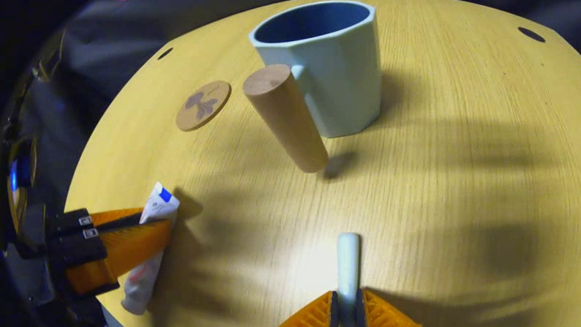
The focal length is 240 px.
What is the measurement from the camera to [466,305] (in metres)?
0.08

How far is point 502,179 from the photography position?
10.5 cm

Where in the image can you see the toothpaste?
(140, 290)

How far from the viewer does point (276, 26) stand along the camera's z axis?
124 millimetres

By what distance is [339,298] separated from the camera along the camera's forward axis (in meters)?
0.11

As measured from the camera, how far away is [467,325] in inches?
2.83

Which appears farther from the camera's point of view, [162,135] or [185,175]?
[162,135]

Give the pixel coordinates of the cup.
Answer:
(328,66)

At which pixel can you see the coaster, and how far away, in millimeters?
[203,105], 237 millimeters

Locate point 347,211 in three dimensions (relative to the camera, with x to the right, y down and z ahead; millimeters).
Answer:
(34, 32, 134)

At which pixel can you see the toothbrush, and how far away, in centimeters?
[347,264], 11.4 centimeters

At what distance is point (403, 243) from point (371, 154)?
6.8 centimetres

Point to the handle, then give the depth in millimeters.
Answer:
(285, 118), 90 millimeters

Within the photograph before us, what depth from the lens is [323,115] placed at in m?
0.14

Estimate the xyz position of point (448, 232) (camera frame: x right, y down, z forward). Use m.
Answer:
(0.089, 0.043, 0.105)

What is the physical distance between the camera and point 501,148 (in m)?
0.11

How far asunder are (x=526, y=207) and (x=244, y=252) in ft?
0.64

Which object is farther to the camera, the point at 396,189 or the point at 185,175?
the point at 185,175

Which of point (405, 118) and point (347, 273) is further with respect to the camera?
point (405, 118)

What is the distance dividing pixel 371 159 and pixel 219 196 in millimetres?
116

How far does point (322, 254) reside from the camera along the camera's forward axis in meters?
0.13

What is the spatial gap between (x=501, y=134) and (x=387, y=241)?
0.12 metres
